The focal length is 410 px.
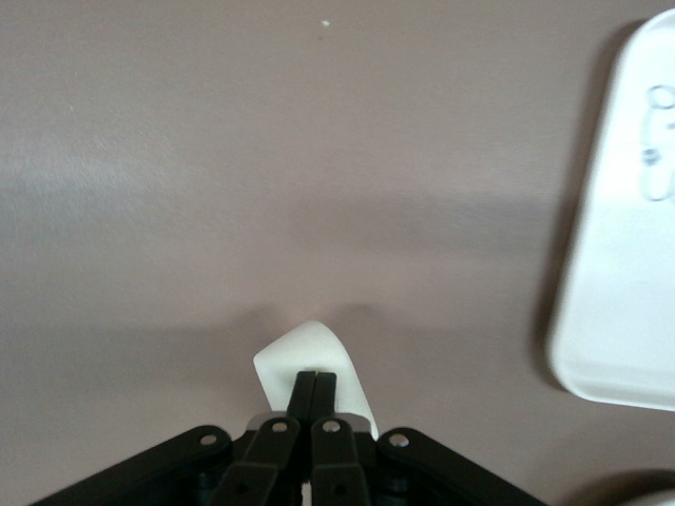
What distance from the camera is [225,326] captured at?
0.219 m

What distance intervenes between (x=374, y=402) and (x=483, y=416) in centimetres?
6.7

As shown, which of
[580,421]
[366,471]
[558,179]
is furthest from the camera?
[580,421]

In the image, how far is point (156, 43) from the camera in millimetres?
198

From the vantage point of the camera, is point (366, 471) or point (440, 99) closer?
point (366, 471)

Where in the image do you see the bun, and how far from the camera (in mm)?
[309,346], 174 mm

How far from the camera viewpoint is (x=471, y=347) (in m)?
0.235

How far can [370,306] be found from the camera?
0.226 m

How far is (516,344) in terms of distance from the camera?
238 mm

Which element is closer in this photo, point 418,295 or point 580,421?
point 418,295

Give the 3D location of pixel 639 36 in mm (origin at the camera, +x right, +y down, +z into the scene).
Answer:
(158, -117, 215)

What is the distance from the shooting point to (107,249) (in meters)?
0.208

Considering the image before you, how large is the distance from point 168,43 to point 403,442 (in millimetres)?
205

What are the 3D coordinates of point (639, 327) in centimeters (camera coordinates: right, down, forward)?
(17.6, 4.1, 23.8)

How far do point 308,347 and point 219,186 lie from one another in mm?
96

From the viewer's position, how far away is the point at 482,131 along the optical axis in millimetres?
220

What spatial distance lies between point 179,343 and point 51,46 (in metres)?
0.157

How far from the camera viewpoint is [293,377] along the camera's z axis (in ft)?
0.548
